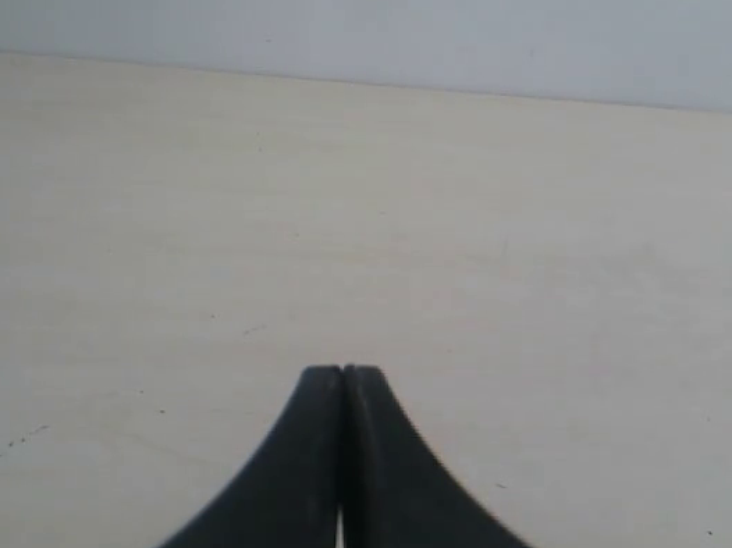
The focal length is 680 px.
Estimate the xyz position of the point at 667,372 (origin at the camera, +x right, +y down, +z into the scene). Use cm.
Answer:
(16.4, 5.3, 38.6)

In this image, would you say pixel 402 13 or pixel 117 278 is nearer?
pixel 117 278

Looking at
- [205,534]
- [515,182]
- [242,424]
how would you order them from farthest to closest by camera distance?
[515,182] > [242,424] > [205,534]

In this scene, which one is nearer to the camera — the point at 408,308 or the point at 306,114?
the point at 408,308

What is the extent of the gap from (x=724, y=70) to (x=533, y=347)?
42.2cm

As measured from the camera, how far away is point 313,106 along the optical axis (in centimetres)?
60.1

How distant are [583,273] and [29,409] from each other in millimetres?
330

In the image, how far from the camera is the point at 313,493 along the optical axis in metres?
0.079

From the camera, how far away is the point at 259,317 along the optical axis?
0.384 m

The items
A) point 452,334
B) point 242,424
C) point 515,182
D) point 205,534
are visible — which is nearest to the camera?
point 205,534

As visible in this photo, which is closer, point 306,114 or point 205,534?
point 205,534

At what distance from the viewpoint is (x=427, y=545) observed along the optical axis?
69mm

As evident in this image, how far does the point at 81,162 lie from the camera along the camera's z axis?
48.8 cm

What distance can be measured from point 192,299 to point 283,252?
6.9 cm

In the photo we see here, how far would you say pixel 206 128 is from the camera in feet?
1.800

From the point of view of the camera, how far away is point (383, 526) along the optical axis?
0.073 m

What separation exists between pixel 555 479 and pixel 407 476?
10.36 inches

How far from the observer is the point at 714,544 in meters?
0.307

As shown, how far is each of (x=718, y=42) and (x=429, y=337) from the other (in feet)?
1.474

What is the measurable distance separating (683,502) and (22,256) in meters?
0.372

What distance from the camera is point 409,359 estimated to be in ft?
1.217

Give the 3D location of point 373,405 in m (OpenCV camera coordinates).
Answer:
(0.001, 0.019, 0.101)

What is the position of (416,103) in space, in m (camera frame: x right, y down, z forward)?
(0.047, -0.158, 0.628)
